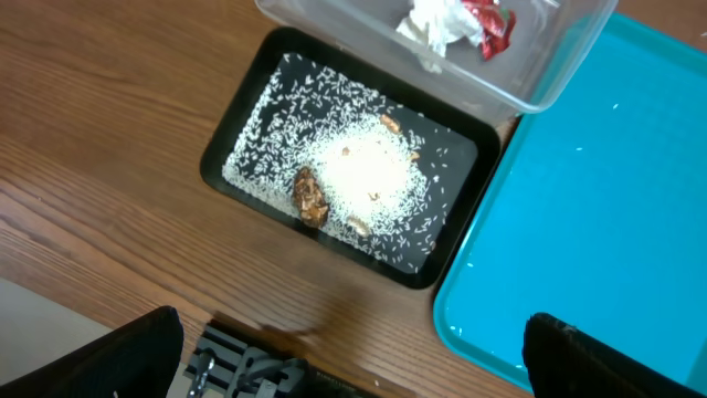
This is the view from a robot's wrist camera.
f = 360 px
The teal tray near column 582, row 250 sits 39.3 centimeters from the gripper's fingertips.
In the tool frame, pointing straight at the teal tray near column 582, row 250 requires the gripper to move down.
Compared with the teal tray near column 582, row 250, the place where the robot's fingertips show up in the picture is lower.
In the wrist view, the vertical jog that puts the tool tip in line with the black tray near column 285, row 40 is 5.7 centimeters up.
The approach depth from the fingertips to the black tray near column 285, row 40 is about 35.1 centimeters.
